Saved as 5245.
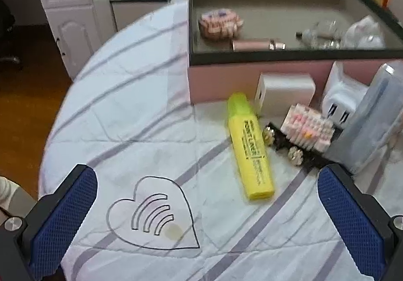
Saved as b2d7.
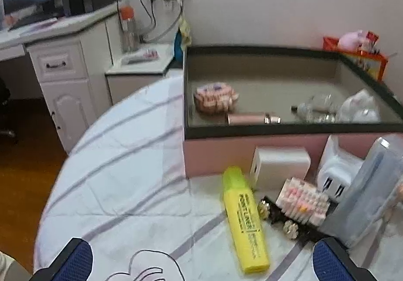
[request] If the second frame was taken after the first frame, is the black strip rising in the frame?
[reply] No.
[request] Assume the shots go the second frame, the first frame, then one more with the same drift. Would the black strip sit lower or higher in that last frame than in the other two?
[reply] Higher.
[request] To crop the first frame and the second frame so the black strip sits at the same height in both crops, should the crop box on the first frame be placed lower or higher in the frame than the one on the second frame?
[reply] Higher.
